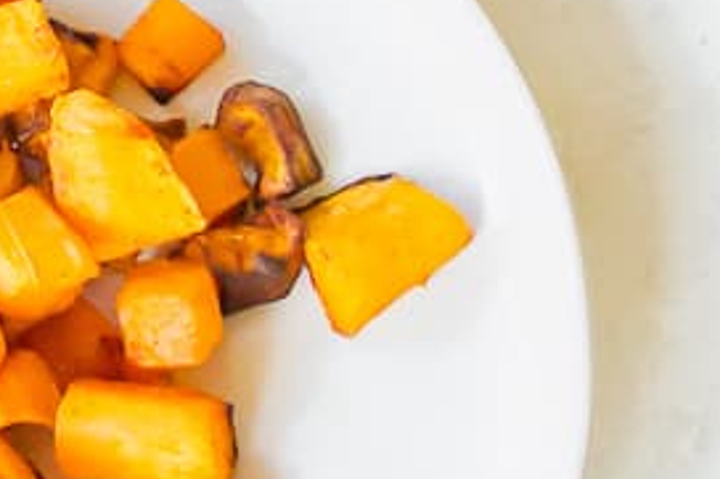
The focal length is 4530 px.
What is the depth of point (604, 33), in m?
0.826
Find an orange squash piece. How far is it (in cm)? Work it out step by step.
Location: (146, 437)
Edges: (56, 424), (236, 451)
Apparent span = √((236 - 56)² + (451 - 424)²) = 182 px
Physical span ≈ 3.0 cm
Depth = focal length · physical span / apparent span = 4530 · 3.0 / 182 = 74.7 cm
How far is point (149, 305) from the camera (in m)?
0.765
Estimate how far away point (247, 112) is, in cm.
79.1
